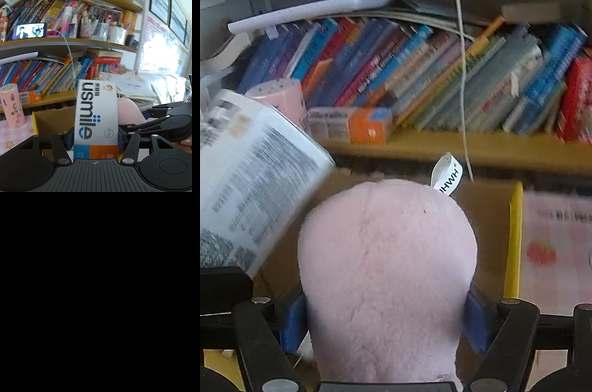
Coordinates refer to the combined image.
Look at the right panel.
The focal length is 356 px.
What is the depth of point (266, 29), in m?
0.505
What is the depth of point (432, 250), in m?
0.114
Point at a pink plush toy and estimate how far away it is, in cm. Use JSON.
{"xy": [389, 278], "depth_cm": 10.9}
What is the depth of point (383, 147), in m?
0.544
